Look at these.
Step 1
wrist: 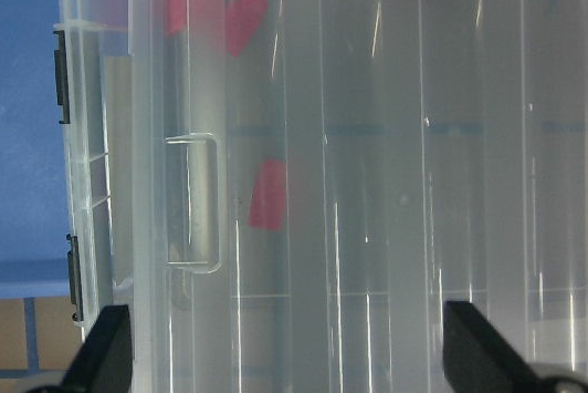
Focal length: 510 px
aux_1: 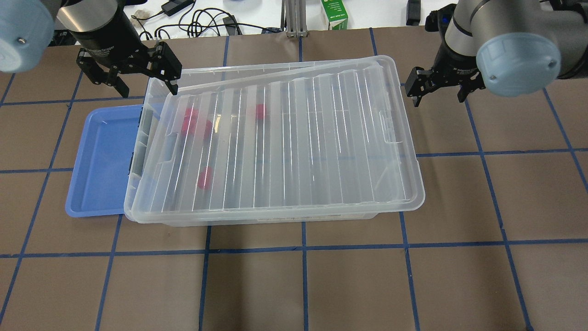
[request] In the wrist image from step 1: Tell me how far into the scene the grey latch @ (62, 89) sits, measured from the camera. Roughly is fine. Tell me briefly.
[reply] 295 millimeters from the camera.
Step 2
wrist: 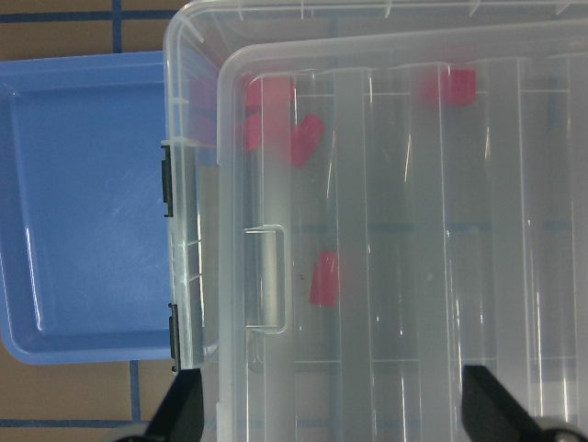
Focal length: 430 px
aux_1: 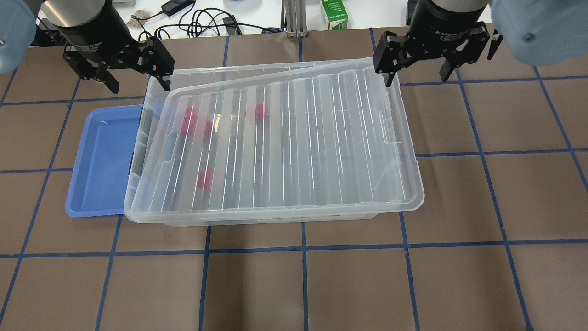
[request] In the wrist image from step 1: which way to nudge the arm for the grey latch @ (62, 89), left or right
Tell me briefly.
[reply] Left, no doubt.
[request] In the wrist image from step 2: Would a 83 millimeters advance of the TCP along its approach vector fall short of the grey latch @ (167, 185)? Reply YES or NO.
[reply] YES.
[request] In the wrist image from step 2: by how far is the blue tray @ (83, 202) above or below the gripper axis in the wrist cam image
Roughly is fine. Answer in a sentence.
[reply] Shift 43 millimeters up to line up.
